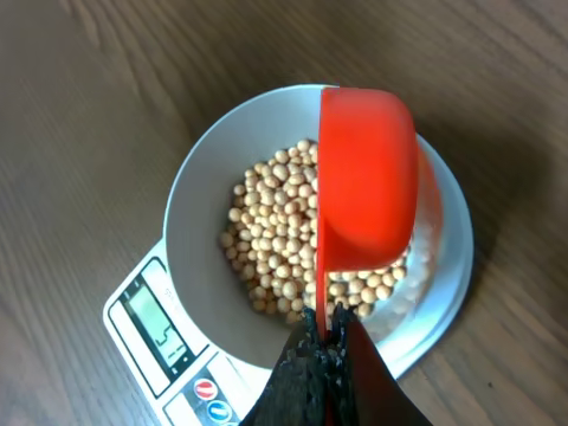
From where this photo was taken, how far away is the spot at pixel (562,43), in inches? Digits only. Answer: 8.3
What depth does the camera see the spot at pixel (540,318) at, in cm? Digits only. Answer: 18.7
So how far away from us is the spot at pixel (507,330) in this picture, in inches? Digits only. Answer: 7.5
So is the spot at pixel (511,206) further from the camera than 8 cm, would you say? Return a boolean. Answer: True
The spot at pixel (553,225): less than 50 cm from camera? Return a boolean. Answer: True
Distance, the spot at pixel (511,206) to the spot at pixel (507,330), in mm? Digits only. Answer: 67
